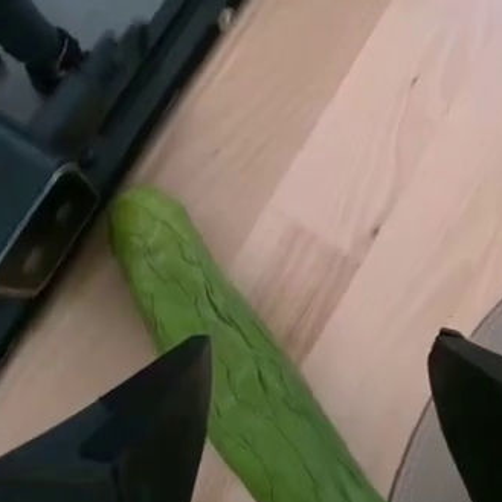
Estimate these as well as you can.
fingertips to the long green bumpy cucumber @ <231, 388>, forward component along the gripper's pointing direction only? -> Roughly 36 millimeters.
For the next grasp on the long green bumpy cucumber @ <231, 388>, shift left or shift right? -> Left.
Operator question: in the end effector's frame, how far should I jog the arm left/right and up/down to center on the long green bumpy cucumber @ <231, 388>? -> Left: 26 millimeters / down: 32 millimeters.
